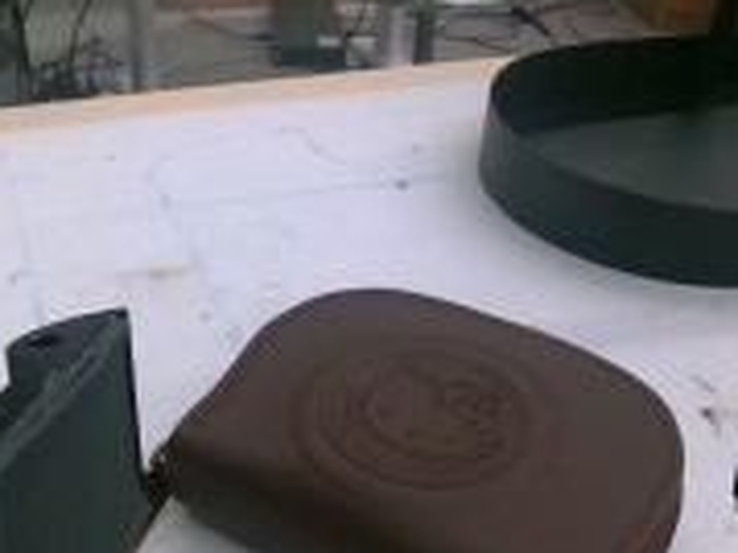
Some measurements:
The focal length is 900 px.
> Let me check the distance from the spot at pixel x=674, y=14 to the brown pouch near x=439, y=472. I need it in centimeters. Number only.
261.9
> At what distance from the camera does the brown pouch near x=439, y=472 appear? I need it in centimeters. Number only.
19.0
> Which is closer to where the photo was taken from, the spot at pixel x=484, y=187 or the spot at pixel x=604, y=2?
spot at pixel x=484, y=187
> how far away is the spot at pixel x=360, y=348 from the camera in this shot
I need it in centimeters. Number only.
22.3
